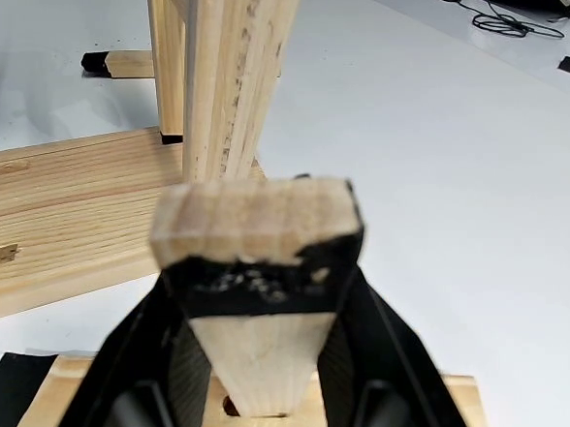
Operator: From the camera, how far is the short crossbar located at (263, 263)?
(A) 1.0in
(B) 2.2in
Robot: B
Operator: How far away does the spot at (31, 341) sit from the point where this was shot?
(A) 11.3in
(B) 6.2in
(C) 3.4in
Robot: B
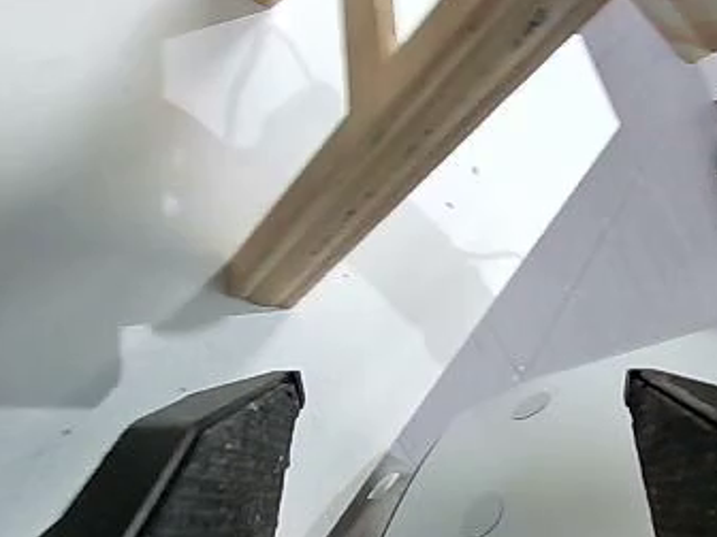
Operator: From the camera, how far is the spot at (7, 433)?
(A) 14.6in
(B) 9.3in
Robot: B
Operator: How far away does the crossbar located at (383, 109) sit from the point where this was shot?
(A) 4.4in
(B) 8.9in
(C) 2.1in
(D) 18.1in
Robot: B
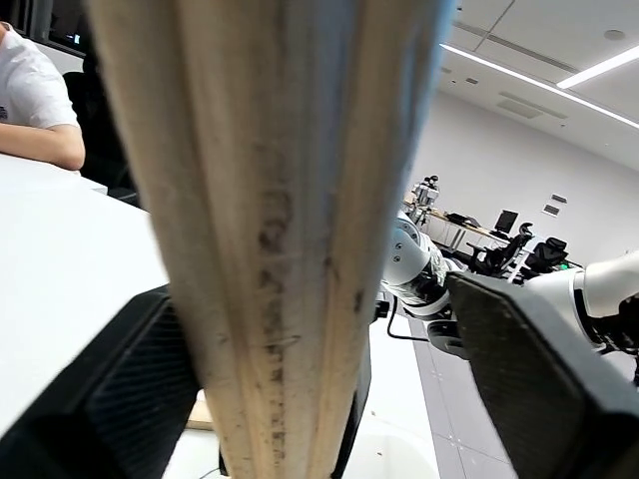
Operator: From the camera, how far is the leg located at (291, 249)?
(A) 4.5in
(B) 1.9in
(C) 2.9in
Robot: B
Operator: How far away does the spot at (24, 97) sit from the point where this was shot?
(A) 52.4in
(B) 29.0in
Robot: B
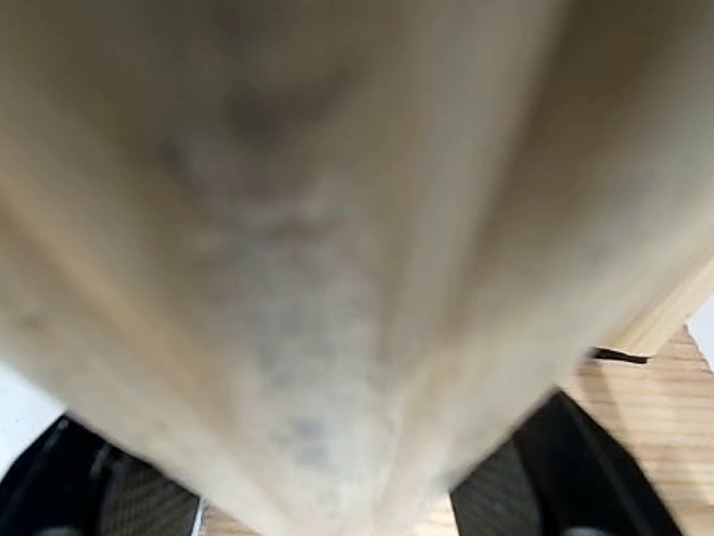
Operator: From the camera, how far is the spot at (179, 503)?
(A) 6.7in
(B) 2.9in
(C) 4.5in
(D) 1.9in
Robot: B
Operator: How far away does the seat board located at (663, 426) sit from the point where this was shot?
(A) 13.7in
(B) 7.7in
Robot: B
